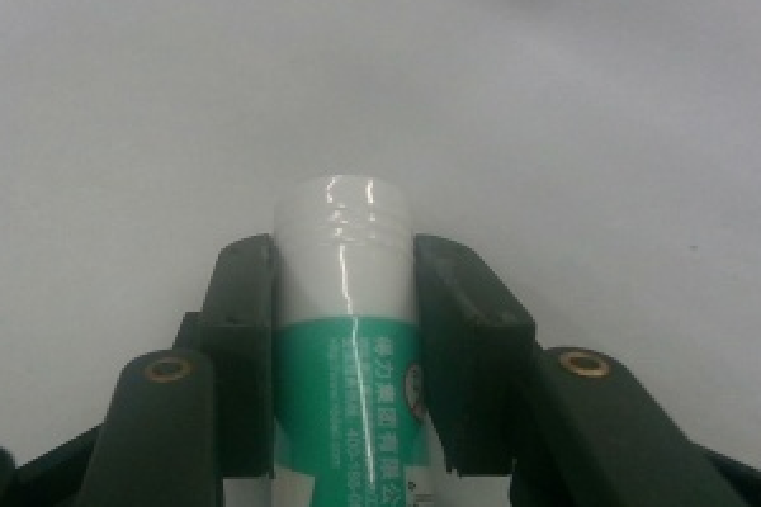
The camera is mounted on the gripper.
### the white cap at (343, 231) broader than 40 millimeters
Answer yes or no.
No

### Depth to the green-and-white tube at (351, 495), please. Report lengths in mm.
78 millimeters

